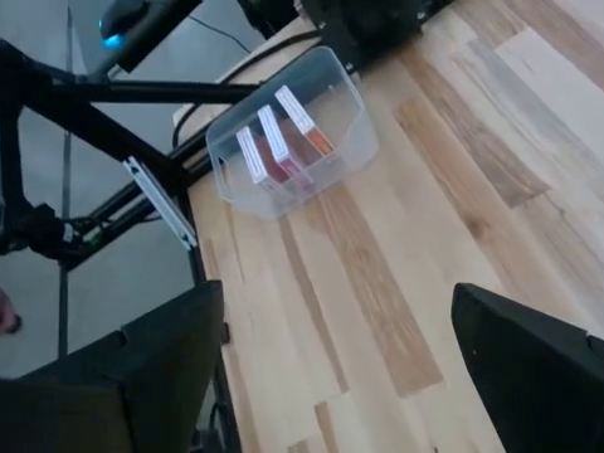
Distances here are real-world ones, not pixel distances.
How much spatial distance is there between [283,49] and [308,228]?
1.075 ft

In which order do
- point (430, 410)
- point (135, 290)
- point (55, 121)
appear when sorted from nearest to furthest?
1. point (430, 410)
2. point (55, 121)
3. point (135, 290)

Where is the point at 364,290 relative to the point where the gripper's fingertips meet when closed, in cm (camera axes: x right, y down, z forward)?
(5.7, 5.0, 33.4)

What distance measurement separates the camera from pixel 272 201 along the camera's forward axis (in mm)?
515

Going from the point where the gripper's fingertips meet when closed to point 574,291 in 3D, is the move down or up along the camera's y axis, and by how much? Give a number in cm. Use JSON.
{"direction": "down", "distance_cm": 3.6}

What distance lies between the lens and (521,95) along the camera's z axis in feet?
1.436

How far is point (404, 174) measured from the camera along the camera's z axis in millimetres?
473

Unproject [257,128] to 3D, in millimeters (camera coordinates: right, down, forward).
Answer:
(-58, -126, 530)

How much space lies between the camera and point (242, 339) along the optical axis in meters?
0.497

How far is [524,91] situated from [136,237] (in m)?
2.005

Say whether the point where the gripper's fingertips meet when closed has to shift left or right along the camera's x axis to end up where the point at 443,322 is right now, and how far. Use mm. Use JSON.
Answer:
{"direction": "right", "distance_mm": 126}

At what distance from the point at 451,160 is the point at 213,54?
168.7cm

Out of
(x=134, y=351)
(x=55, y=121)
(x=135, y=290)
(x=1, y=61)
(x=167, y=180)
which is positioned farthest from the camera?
(x=135, y=290)

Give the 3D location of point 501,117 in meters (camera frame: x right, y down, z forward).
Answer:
(0.215, -0.117, 0.439)

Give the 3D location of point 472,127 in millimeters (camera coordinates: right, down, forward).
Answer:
(189, -109, 451)

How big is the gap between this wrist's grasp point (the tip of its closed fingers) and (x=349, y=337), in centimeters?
34.0

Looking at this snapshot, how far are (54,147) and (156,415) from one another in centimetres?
352.0

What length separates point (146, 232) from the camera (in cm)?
208.1

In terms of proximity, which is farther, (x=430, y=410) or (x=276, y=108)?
(x=276, y=108)

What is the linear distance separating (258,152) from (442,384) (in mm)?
322

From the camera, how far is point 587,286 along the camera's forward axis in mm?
345

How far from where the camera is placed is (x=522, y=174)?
40.6 cm

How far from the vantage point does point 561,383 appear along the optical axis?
6.8 cm

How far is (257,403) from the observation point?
1.496 feet

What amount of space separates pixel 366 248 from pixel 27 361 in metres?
2.428

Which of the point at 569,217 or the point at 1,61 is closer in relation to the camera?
the point at 569,217

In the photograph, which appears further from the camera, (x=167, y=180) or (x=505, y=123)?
(x=167, y=180)
